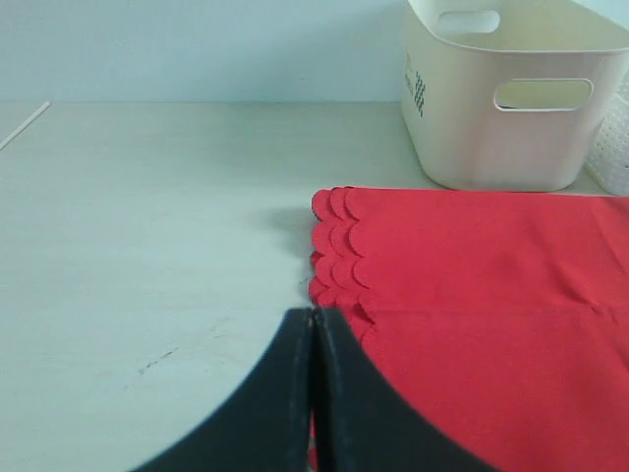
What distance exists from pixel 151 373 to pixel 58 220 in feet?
0.691

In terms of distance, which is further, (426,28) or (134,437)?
(426,28)

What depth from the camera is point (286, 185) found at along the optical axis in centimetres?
49.4

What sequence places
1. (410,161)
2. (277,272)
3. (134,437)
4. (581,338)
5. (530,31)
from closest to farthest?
(134,437), (581,338), (277,272), (410,161), (530,31)

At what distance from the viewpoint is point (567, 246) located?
402 millimetres

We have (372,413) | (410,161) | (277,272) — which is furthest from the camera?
(410,161)

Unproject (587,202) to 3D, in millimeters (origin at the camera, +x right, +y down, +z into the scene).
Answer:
(249, -11, 444)

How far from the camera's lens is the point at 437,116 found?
45.5 cm

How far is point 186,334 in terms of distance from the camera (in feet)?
1.110

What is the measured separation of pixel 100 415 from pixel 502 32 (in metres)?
0.591

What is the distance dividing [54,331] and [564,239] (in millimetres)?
402

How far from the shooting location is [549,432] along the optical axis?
27.4cm

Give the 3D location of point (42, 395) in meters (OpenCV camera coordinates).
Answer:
(-0.166, 0.112, 0.301)

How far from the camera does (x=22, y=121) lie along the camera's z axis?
24.35 inches

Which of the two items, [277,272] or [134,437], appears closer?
[134,437]

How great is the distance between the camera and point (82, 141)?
1.884ft

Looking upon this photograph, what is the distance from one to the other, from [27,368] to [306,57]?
18.50 inches

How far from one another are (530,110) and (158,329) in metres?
0.347

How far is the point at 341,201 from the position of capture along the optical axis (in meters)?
0.424

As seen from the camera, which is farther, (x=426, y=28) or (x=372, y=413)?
(x=426, y=28)

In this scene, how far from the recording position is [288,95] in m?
0.661

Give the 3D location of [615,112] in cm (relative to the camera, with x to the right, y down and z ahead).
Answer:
(28.1, -9.4, 45.3)

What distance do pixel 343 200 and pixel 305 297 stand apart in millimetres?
101
